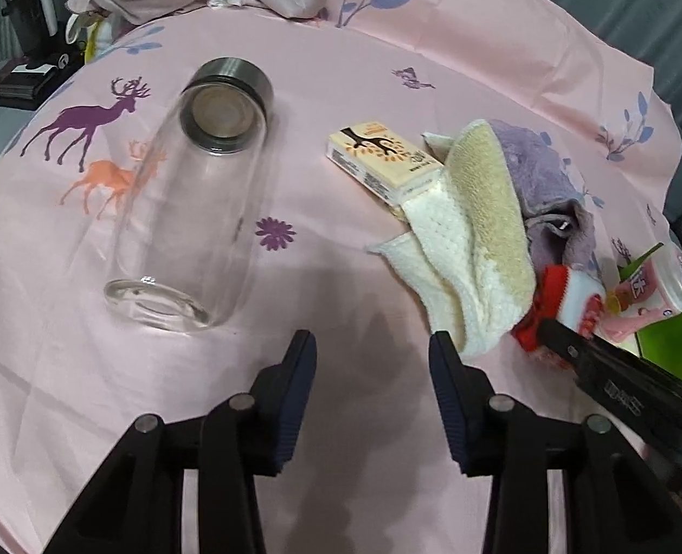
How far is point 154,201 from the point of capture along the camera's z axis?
18.3cm

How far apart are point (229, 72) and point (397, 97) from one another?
20.2 centimetres

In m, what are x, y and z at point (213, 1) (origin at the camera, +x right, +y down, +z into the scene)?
(-0.181, -0.350, 0.298)

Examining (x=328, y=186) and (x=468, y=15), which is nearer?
(x=328, y=186)

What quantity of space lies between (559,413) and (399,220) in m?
0.191

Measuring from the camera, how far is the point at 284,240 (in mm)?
199

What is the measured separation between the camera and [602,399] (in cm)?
11.0

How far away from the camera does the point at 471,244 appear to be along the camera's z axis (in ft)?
0.690

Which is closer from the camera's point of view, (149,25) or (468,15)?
(149,25)

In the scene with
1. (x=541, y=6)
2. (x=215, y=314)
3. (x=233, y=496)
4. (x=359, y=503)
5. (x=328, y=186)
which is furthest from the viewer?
(x=541, y=6)

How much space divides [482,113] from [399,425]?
0.381 meters

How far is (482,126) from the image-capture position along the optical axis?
19.9cm

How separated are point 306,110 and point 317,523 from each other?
0.963 feet

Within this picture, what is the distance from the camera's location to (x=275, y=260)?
19.1cm

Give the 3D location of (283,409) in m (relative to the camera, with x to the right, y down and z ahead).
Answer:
(-0.015, 0.032, 0.076)

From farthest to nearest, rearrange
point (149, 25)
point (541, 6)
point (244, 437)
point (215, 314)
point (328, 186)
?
1. point (541, 6)
2. point (149, 25)
3. point (328, 186)
4. point (215, 314)
5. point (244, 437)

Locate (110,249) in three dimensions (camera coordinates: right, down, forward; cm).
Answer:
(-13.6, -1.4, 16.0)

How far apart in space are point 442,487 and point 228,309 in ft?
0.500

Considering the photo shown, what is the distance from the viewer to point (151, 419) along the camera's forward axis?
0.068m

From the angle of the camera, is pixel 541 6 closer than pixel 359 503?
No

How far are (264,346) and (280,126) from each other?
0.172m

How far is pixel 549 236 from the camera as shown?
23.8 centimetres

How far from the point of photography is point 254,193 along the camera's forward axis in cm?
20.8
